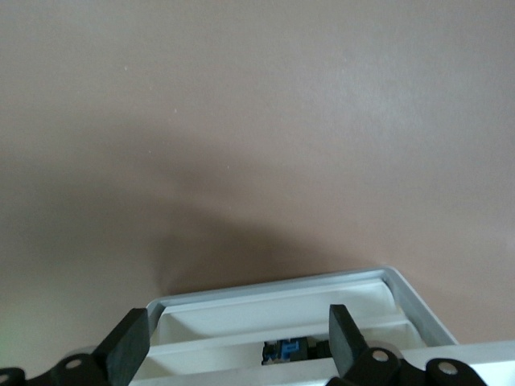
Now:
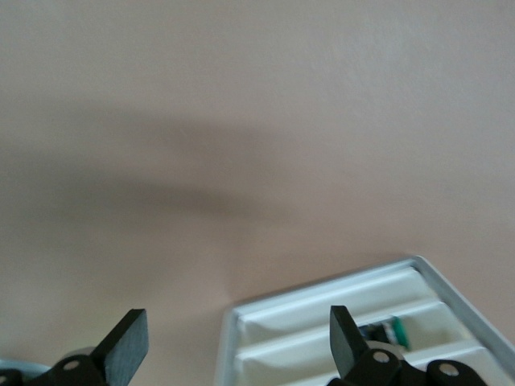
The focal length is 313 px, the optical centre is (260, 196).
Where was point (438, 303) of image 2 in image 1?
[404, 322]
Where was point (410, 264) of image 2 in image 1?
[379, 276]
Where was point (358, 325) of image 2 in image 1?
[296, 335]
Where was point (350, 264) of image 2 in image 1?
[306, 265]
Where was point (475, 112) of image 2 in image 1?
[478, 94]
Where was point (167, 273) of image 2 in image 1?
[86, 239]
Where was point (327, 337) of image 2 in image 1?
[254, 345]
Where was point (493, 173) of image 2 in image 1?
[493, 175]
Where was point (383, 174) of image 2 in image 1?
[359, 154]
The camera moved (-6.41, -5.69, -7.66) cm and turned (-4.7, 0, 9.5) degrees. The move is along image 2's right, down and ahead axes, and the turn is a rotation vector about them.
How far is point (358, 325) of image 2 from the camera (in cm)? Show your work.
Match in image 1: (296, 335)
Lens distortion: small
Corrected for the turn = (296, 335) rotated by (4.7, 0, -9.5) degrees = (315, 298)
Shift in x = 315 - 358 = -43 px
Pixels from centre = 315 - 260 = 55 px
Depth = (focal length * move right - pixels from centre * move ahead) / shift = (313 * (-6.41) - 55 * (-7.66)) / (-43) = (-2006.33 - (-421.3)) / (-43) = -1585.03 / (-43) = 36.9 cm
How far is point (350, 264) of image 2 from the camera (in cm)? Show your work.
Match in image 1: (306, 265)
Lens distortion: small
Corrected for the turn = (306, 265) rotated by (4.7, 0, -9.5) degrees = (314, 230)
Shift in x = 314 - 350 = -36 px
Pixels from centre = 314 - 260 = 54 px
Depth = (focal length * move right - pixels from centre * move ahead) / shift = (313 * (-6.41) - 54 * (-7.66)) / (-36) = (-2006.33 - (-413.64)) / (-36) = -1592.69 / (-36) = 44.2 cm
